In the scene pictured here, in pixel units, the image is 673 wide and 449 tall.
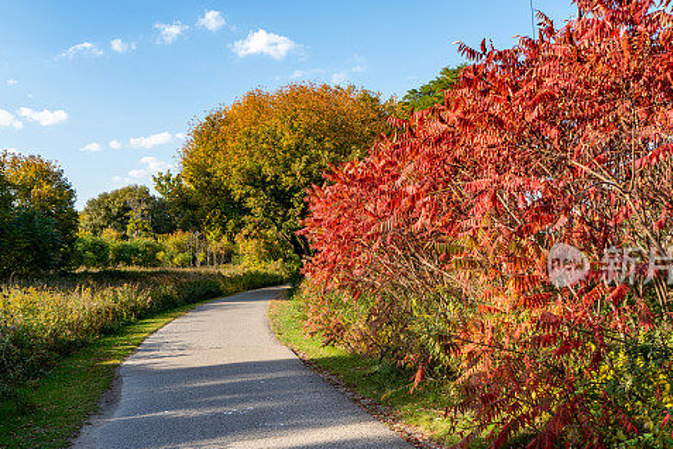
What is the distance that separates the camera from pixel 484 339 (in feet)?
17.9

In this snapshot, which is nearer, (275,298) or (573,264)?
(573,264)

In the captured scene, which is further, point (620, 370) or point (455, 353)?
point (455, 353)

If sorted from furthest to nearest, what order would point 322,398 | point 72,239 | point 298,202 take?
1. point 72,239
2. point 298,202
3. point 322,398

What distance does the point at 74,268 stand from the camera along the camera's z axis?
3066 centimetres

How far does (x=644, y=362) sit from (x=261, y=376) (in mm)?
6908

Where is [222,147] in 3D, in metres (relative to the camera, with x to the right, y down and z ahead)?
(-6.33, -4.20, 34.34)

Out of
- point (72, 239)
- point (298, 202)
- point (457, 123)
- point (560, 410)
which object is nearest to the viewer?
point (560, 410)

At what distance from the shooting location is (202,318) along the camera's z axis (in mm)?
20098

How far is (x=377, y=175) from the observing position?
7996mm

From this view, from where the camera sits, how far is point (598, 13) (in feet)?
16.3

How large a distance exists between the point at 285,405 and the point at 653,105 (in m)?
5.63

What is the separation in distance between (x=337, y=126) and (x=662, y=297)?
86.8 ft

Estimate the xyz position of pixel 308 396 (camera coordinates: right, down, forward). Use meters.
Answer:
(-0.41, 2.45, 8.77)

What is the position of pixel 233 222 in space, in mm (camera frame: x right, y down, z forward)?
(-5047, -83, 30224)

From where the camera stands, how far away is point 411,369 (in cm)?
924

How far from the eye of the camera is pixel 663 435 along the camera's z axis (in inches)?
167

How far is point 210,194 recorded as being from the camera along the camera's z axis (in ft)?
107

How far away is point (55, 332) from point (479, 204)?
34.6 ft

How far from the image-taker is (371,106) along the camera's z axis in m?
35.5

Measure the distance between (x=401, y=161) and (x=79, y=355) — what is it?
9.04m

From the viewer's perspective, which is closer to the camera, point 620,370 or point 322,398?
point 620,370

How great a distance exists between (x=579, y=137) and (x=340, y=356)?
771 centimetres
